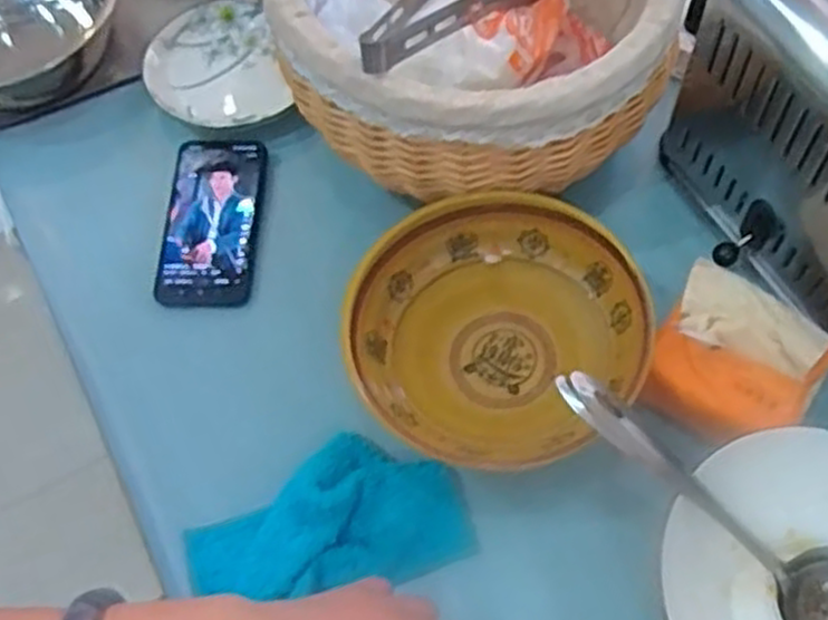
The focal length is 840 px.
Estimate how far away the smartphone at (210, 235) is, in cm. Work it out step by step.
Opposite edges: (225, 141), (202, 308)
Actual size parallel to the image plane: about 13.8 cm
Apparent size = sqrt((225 - 202)^2 + (308 - 141)^2) = 169 px
Depth = focal length * actual size / apparent size = 840 * 13.8 / 169 = 68.6 cm
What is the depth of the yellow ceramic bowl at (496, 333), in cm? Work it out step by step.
Opposite edges: (340, 333), (655, 333)
Actual size parallel to the image plane: about 22.6 cm
Apparent size = 655 - 340 = 315 px
Depth = focal length * actual size / apparent size = 840 * 22.6 / 315 = 60.3 cm
